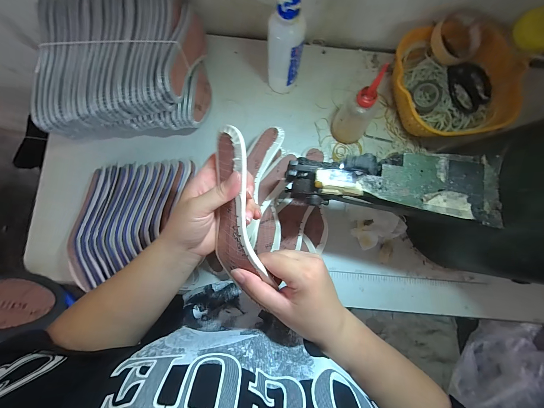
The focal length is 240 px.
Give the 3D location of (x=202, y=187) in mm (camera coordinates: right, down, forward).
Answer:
(-77, -18, 263)

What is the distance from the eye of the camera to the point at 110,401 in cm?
17.6

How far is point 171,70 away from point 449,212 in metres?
0.410

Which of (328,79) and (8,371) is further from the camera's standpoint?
(328,79)

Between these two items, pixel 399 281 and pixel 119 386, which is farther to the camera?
pixel 399 281

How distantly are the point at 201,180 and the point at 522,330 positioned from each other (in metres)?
1.566

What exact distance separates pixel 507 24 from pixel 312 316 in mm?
574

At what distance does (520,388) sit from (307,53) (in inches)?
63.63

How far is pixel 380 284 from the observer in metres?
0.449

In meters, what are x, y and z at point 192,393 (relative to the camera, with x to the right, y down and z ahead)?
(-0.061, 0.146, 0.182)

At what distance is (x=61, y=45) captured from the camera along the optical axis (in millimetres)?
338

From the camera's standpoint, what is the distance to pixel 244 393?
19.4cm

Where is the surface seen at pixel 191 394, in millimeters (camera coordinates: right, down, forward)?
(-61, 147, 181)

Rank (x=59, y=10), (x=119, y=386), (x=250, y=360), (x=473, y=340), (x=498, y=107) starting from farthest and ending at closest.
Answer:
(x=473, y=340) > (x=498, y=107) > (x=59, y=10) > (x=250, y=360) > (x=119, y=386)

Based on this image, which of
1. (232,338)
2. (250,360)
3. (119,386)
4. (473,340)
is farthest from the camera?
(473,340)

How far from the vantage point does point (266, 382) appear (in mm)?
220

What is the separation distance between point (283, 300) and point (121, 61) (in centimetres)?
39.3

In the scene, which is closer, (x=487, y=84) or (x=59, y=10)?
(x=59, y=10)

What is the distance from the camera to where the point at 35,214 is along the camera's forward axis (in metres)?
0.441

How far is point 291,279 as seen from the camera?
9.14 inches

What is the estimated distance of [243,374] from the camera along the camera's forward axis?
207 mm

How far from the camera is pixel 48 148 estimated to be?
17.78 inches

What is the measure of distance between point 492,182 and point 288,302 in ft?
0.916
